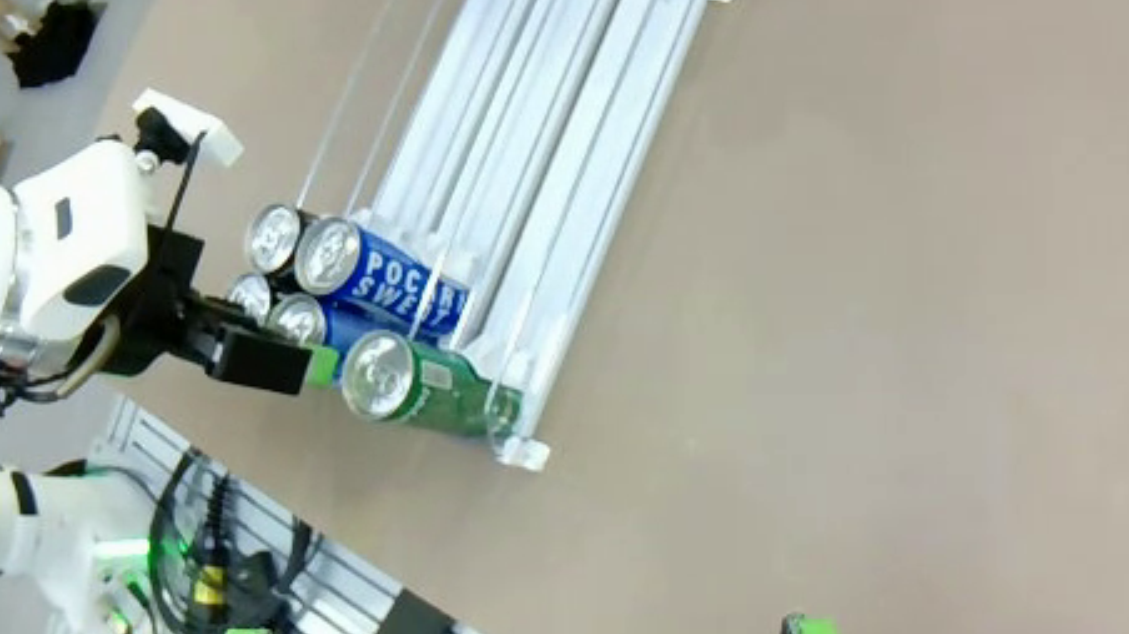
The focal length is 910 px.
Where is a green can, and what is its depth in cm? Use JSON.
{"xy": [393, 378], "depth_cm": 51.3}
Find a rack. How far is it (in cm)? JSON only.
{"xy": [500, 173], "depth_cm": 67.3}
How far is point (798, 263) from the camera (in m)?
0.562
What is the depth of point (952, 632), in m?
0.477
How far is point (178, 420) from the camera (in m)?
0.803
